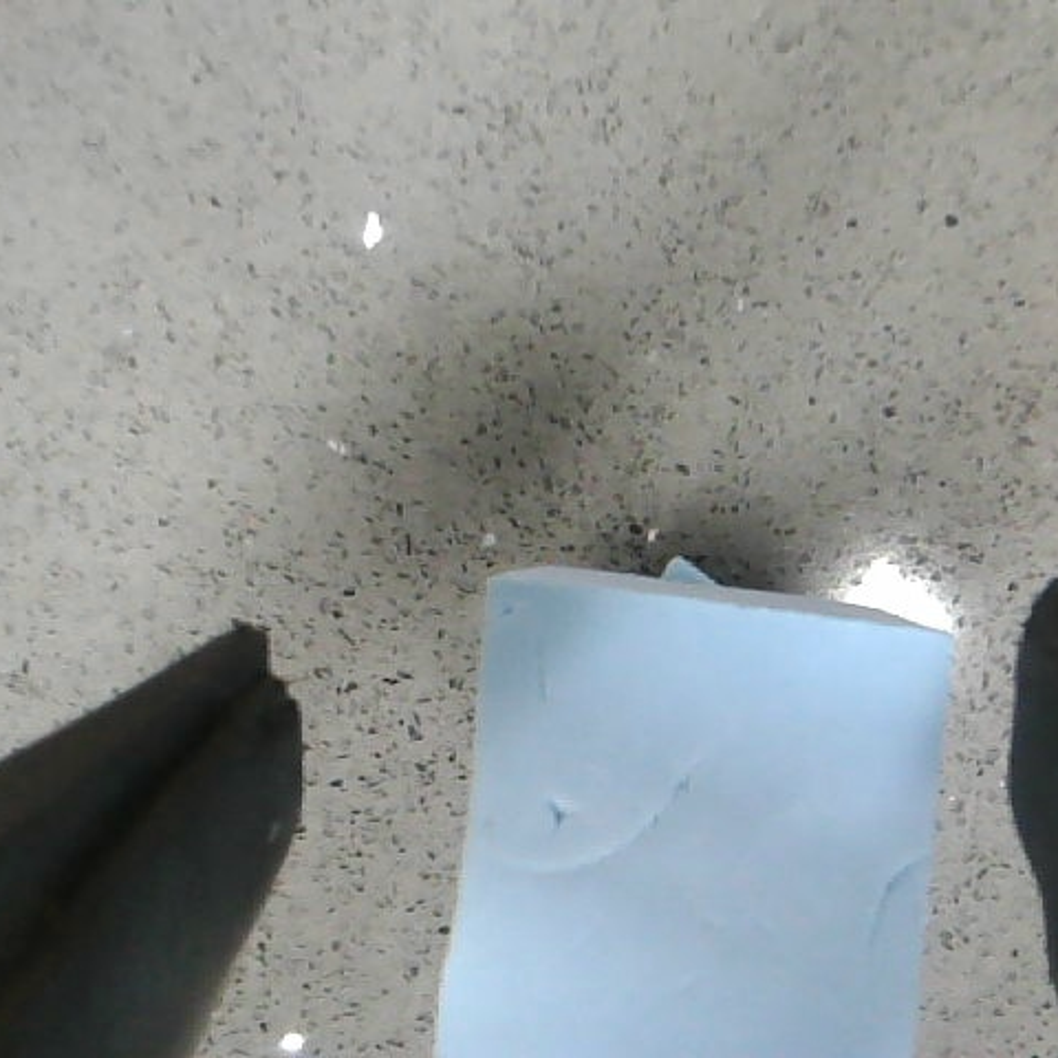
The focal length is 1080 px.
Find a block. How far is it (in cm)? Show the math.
Location: (702, 843)
Opposite edges: (469, 808), (930, 851)
Span in the image = √((930 - 469)² + (851 - 808)²) = 463 px
Real span ≈ 5.6 cm
Distance from the camera = focal length × real span / span in the image = 1080 × 5.6 / 463 = 13.1 cm
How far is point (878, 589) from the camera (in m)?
0.251
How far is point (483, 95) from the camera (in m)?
0.260
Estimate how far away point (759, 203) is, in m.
0.258
